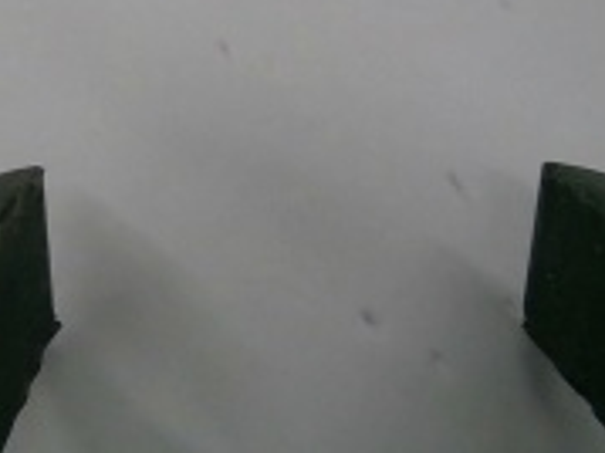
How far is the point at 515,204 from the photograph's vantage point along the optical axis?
0.440 feet

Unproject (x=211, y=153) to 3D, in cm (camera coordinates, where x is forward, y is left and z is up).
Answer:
(13.5, 1.7, 1.4)

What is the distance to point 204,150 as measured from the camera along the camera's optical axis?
0.135 m

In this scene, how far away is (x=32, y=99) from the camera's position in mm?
136

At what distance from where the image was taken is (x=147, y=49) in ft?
0.464

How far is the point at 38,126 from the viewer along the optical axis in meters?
0.133

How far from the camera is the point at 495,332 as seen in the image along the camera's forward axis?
10.9cm

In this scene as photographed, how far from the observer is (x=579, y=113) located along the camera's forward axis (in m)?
0.143

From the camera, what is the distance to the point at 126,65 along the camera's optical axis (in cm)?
14.0

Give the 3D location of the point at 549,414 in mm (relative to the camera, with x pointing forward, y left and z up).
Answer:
(108, -34, -25)

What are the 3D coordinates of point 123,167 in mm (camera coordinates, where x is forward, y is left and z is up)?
(133, 33, 11)

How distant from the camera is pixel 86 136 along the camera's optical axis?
0.440 feet
